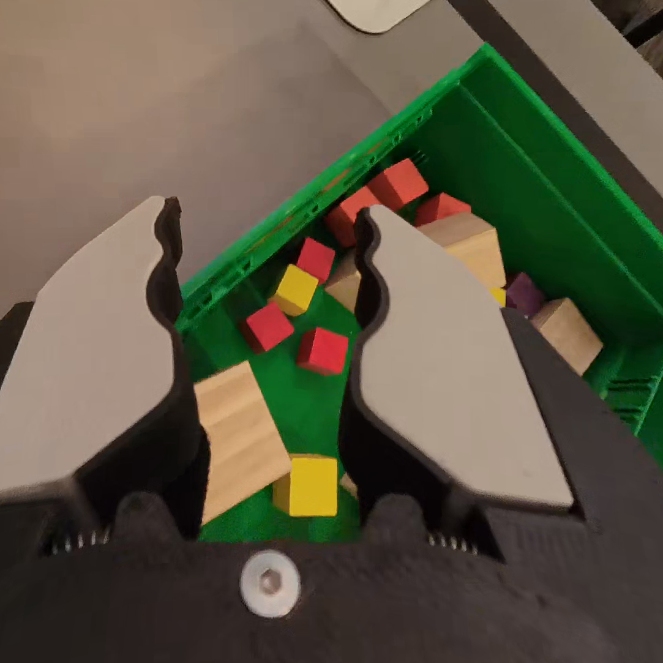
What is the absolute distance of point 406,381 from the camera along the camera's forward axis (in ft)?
0.266

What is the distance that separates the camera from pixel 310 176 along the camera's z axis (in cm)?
31.9

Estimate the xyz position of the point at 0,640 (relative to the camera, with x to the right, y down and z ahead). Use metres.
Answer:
(-0.031, 0.028, 0.047)

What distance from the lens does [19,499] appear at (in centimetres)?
6.0

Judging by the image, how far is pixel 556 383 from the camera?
0.277 feet

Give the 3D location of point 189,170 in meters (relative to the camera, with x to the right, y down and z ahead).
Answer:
(-0.088, -0.100, 0.280)

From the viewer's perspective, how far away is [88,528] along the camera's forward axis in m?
0.067

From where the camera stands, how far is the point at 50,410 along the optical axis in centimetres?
6.9

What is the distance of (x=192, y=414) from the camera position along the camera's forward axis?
80mm

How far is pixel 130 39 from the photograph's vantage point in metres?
0.273

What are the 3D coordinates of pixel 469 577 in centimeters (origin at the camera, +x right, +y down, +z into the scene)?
(1.3, 2.4, 5.8)

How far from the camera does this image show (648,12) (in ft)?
6.448
